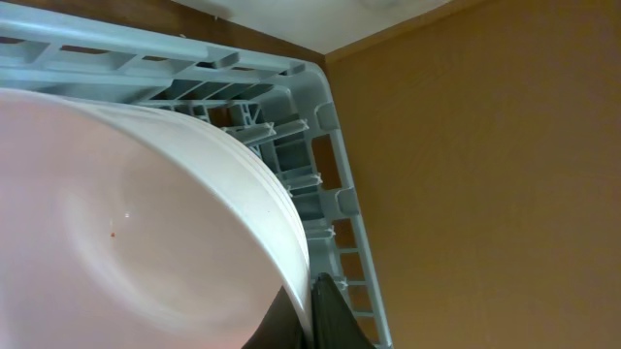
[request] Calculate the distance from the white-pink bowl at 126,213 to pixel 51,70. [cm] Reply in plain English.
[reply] Pixel 51,70 lies at a distance from the white-pink bowl at 126,213 of about 9.9 cm.
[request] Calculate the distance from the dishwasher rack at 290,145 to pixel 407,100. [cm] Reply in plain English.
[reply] Pixel 407,100 lies at a distance from the dishwasher rack at 290,145 of about 23.2 cm.
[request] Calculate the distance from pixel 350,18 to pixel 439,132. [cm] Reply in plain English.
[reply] Pixel 439,132 lies at a distance from pixel 350,18 of about 21.3 cm.
